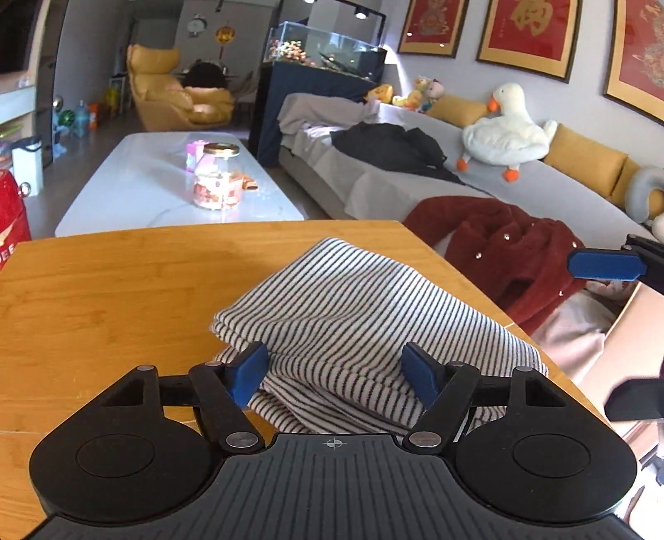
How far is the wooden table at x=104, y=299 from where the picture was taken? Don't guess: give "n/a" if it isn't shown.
22.6 centimeters

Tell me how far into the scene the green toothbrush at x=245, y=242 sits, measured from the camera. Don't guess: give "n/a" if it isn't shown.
n/a

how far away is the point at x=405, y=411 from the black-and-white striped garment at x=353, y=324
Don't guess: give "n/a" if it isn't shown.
5.1 centimeters

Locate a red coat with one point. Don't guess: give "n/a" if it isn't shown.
x=511, y=249

